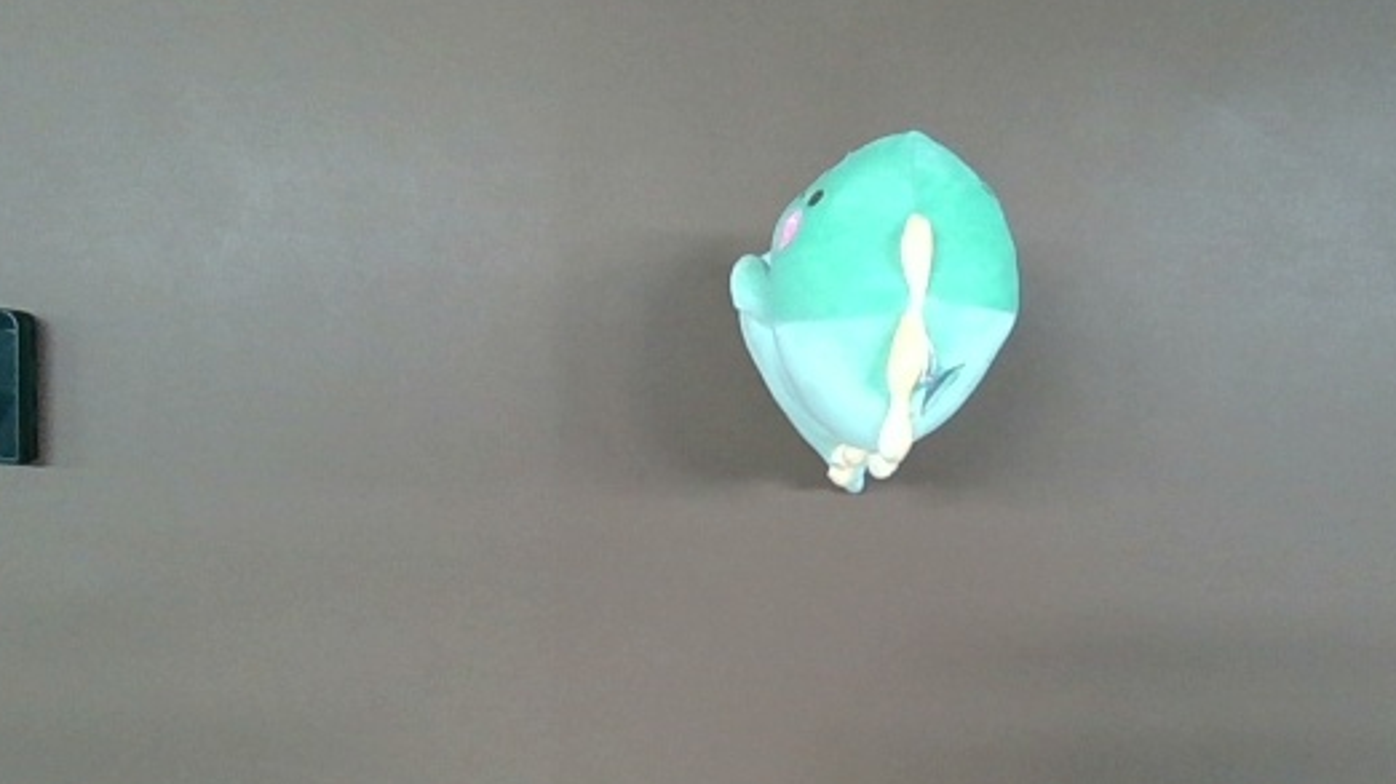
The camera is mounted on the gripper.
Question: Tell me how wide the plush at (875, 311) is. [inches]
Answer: Approx. 4 in.

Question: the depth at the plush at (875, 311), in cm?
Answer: Approx. 40 cm.

